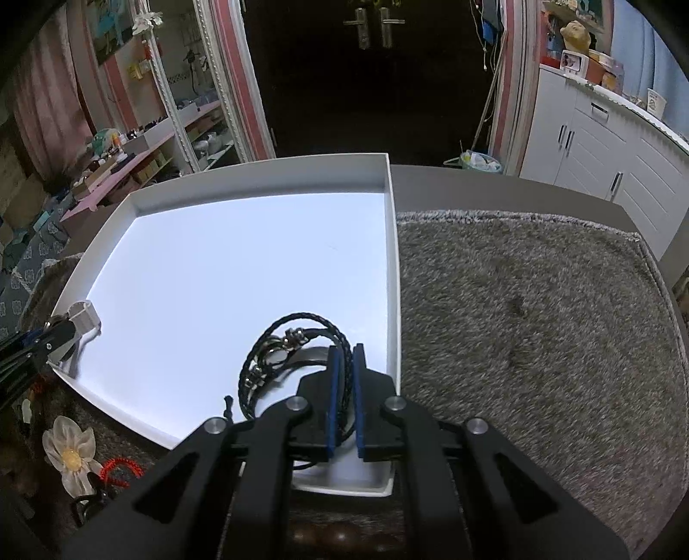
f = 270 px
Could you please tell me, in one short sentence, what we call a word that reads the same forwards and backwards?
Such a word is called a palindrome.

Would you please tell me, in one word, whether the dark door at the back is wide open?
No

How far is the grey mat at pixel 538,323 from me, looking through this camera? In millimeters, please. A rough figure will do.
139 mm from the camera.

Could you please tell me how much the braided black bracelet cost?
I'm sorry, but the photo doesn't show what the bracelet cost.

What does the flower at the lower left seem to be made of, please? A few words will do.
Sheer, pale fabric

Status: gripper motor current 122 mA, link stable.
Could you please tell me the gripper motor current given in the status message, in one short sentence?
The gripper motor current is 122 mA.

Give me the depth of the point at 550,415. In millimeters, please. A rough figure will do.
103 mm, roughly.

